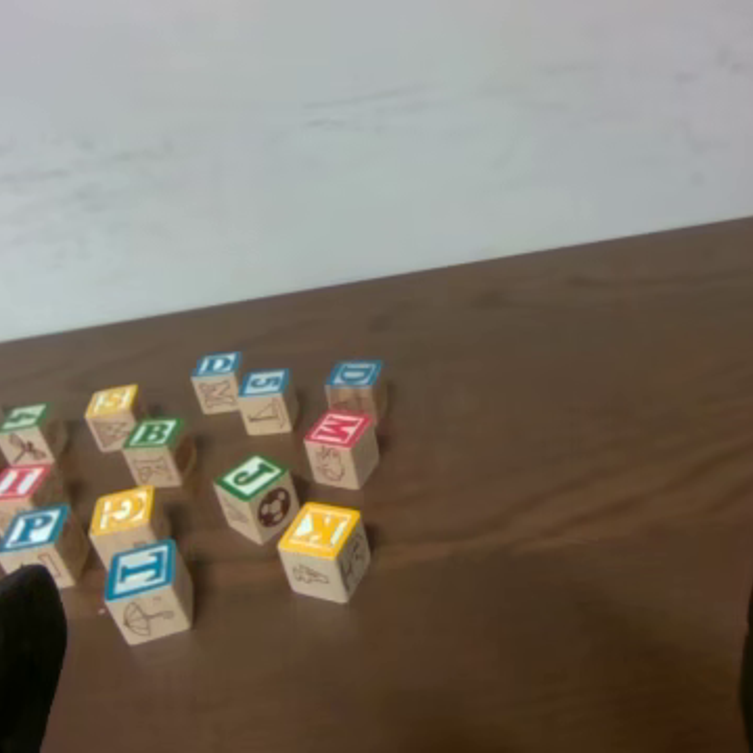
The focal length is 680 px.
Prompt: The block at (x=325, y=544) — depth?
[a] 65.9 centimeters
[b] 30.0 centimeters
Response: [b]

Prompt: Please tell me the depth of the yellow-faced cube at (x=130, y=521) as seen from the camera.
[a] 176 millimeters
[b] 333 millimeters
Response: [b]

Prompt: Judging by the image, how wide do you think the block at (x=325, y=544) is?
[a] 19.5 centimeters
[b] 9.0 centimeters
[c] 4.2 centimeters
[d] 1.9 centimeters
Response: [c]

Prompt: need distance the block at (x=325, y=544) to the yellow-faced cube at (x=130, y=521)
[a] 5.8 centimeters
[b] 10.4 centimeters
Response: [b]

